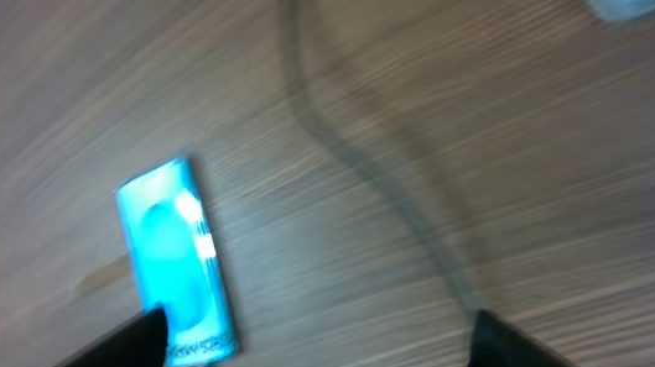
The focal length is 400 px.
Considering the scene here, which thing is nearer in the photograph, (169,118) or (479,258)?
(479,258)

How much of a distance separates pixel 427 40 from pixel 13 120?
392mm

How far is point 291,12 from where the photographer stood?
26.3 cm

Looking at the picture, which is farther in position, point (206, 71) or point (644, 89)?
point (206, 71)

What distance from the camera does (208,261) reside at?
0.280 metres

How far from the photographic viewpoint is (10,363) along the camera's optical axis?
1.218ft

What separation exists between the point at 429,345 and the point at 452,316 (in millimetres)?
22

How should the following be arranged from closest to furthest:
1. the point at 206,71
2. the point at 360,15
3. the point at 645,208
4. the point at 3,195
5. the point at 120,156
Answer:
the point at 645,208 → the point at 360,15 → the point at 206,71 → the point at 120,156 → the point at 3,195

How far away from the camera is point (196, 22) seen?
29.4 cm

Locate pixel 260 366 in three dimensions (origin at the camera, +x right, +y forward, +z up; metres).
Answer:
(-0.045, 0.267, -0.122)

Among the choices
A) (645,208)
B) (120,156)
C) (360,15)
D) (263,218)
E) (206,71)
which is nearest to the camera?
(645,208)

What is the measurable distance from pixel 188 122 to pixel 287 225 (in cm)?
11.0

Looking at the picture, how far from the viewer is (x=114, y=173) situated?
323 mm

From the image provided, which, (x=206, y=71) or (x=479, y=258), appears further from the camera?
(x=206, y=71)

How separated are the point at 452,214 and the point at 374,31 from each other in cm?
11.8

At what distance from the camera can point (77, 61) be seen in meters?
0.344

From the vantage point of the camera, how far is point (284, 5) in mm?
266

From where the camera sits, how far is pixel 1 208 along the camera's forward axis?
38.2cm

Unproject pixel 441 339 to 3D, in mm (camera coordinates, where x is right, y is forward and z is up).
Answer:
(63, 223, -87)

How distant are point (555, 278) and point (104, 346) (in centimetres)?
20.4

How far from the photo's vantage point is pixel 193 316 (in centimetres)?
28.3

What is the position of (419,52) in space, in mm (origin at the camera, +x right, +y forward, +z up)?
(53, 231, 75)

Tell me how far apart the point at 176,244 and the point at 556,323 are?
0.798 feet
